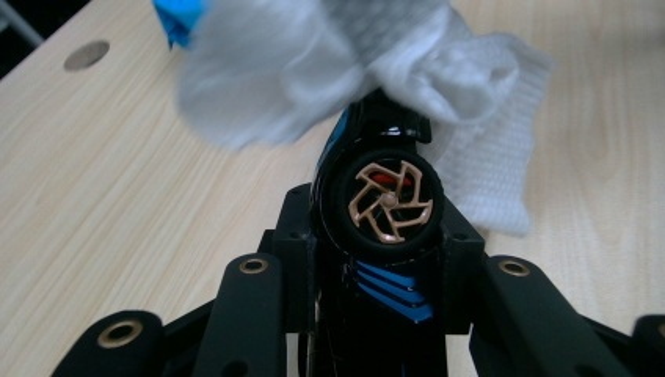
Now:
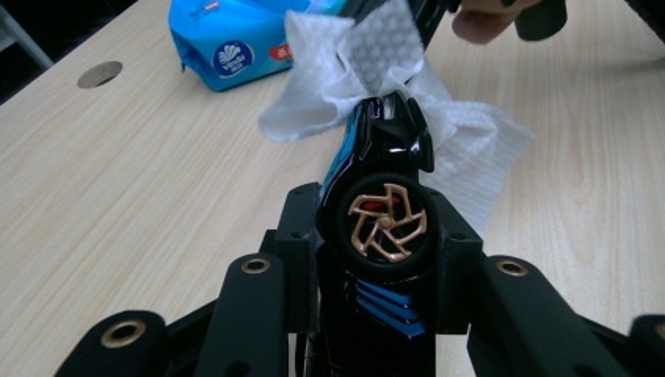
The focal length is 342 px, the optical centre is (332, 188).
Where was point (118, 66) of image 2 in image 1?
[105, 46]
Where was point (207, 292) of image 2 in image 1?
[205, 286]
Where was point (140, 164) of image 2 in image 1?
[131, 150]
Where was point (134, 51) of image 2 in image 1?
[120, 28]
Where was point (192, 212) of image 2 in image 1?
[186, 200]
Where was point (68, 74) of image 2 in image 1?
[53, 56]
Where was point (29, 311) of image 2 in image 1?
[25, 308]
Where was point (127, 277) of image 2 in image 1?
[123, 270]
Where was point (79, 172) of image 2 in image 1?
[69, 160]
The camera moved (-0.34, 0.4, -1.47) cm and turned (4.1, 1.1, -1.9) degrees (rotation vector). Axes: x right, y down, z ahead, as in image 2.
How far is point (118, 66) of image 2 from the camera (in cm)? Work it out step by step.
In image 1: (105, 46)
Lens distortion: small
Corrected for the turn = (105, 46) rotated by (-4.1, -1.1, 1.9) degrees = (106, 65)
Disparity in x = 106 − 118 = -12 px
Pixels from centre = 106 − 332 = -226 px
Depth = (focal length × move right − pixels from centre × move ahead) ÷ disparity = (342 × (-0.34) − (-226) × (-1.47)) ÷ (-12) = (-116.28 − 332.22) ÷ (-12) = -448.5 ÷ (-12) = 37.4 cm
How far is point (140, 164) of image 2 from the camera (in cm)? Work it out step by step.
In image 1: (131, 150)
Lens distortion: small
Corrected for the turn = (131, 150) rotated by (-4.1, -1.1, 1.9) degrees = (124, 168)
Disparity in x = 124 − 140 = -16 px
Pixels from centre = 124 − 332 = -208 px
Depth = (focal length × move right − pixels from centre × move ahead) ÷ disparity = (342 × (-0.34) − (-208) × (-1.47)) ÷ (-16) = (-116.28 − 305.76) ÷ (-16) = -422.04 ÷ (-16) = 26.4 cm
